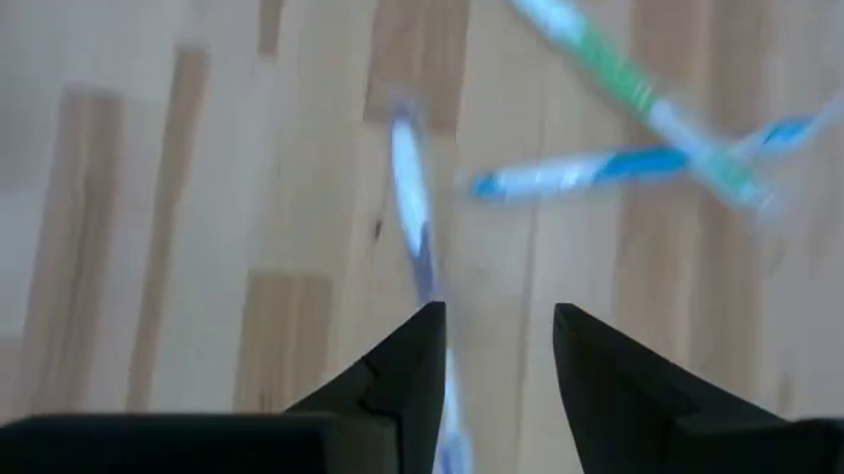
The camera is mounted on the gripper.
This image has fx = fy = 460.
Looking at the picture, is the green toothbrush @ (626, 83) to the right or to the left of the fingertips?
Right.
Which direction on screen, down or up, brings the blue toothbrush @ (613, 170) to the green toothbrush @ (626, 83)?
Up.
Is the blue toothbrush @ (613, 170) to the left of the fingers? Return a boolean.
False
